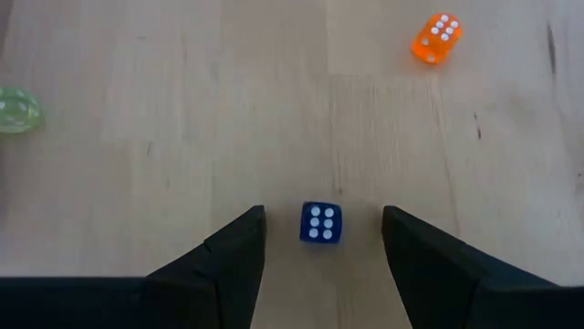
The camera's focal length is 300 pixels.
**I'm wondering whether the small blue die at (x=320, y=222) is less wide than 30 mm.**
Yes.

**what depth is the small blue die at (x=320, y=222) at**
109 mm.

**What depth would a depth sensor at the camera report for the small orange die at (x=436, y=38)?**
120 mm.

